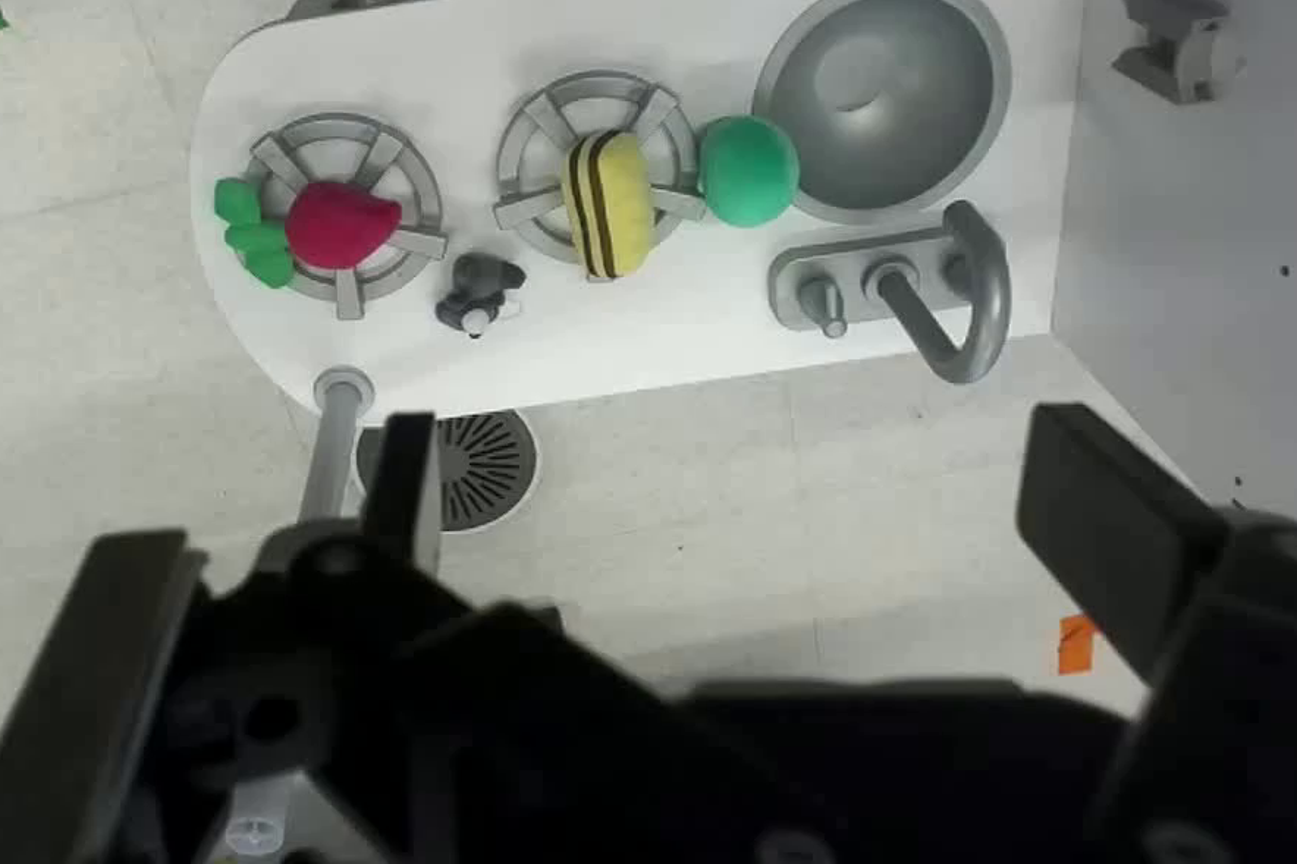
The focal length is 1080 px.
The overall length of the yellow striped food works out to 3 inches.
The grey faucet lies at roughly 28 inches from the camera.
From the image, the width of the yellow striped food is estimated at 2 inches.
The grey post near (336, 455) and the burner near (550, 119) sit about 11 inches from each other.
